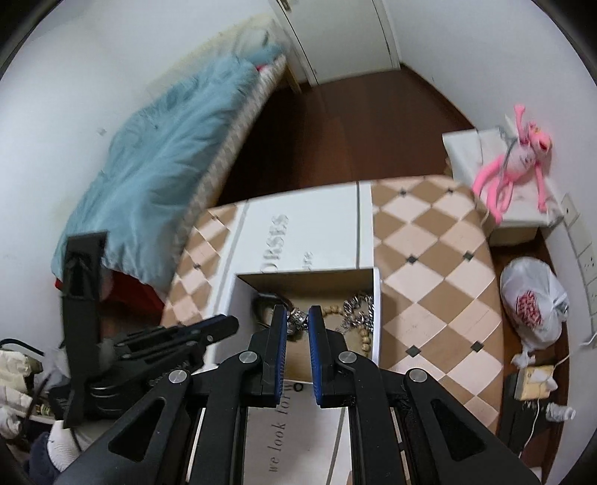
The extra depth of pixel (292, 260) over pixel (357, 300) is eight centimetres.
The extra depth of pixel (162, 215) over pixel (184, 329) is twenty-eight centimetres.
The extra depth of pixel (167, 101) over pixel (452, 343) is one hundred thirteen centimetres.
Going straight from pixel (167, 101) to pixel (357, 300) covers two hundred one centimetres.
